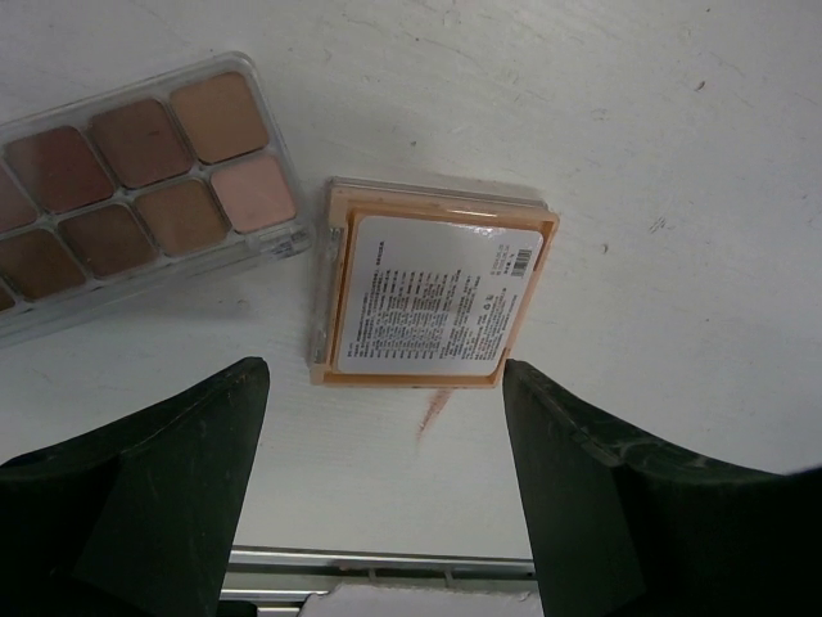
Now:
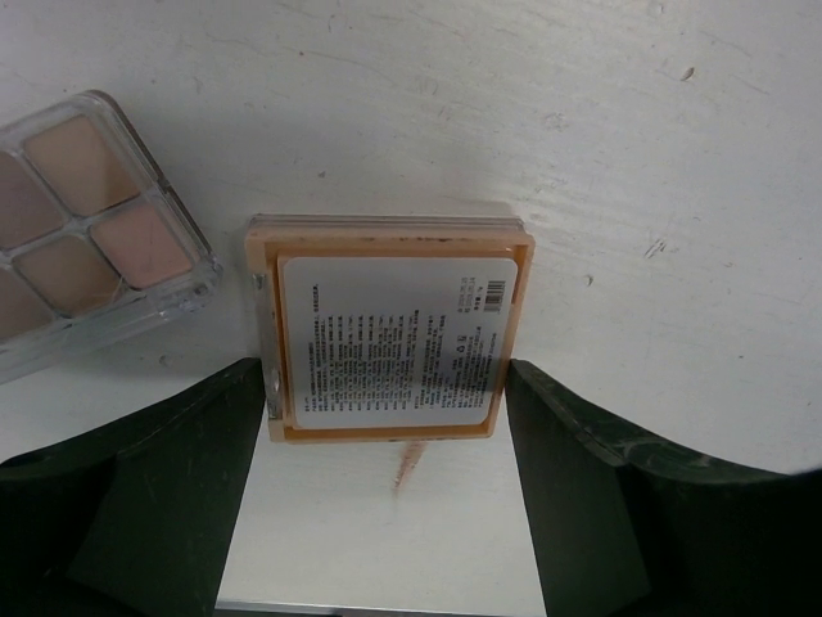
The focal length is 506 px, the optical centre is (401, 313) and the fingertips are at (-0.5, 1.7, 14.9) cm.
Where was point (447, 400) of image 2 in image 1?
[467, 352]
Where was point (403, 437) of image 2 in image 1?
[425, 385]
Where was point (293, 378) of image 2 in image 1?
[344, 325]
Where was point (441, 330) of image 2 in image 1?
[474, 289]
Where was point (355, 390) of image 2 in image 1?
[394, 338]
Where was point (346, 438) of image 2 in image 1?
[376, 384]
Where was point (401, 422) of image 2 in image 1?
[426, 370]
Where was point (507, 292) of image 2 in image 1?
[532, 260]
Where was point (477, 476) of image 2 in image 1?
[492, 423]
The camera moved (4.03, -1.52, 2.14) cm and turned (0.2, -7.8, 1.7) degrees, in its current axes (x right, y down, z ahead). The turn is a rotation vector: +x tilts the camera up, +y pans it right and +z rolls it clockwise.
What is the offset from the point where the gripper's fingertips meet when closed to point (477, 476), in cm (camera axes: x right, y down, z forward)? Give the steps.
In image 1: (492, 423)
Lens distortion: small
With the camera's turn undone = (492, 423) rotated by (-0.2, 7.8, -1.7) degrees = (569, 425)
Parallax in x = 569 - 477 = 92 px
Pixels from centre = 569 - 401 = 168 px
Depth = (focal length × move right - pixels from centre × move ahead) / parallax = (506 × 4.03 - 168 × 2.14) / 92 = (2039.18 - 359.52) / 92 = 1679.66 / 92 = 18.3 cm
Right of the camera = (x - centre x) × depth / focal length = (477 - 401) × 18.3 / 506 = 2.7 cm
Down from the camera = (y - centre y) × depth / focal length = (476 - 313) × 18.3 / 506 = 5.9 cm
From the fingertips = (right, down, depth) - fingertips = (2.7, 5.9, 18.3) - (-0.5, 1.7, 14.9) = (3.2, 4.2, 3.4) cm
Would closing now pinch that exact spot? no
